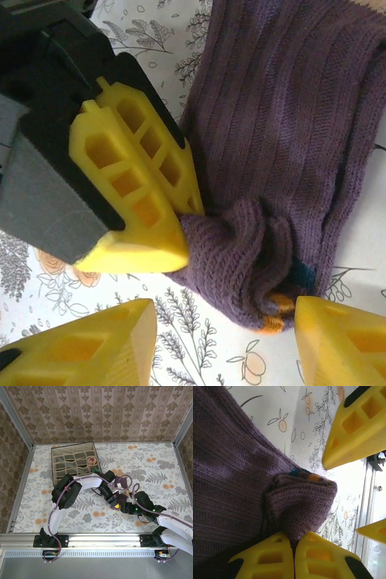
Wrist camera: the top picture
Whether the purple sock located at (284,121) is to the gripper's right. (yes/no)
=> yes
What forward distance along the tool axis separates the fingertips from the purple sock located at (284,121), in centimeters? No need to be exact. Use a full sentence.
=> In the pointing direction, the distance still to close between the jaws and the purple sock located at (284,121) is 5 cm.
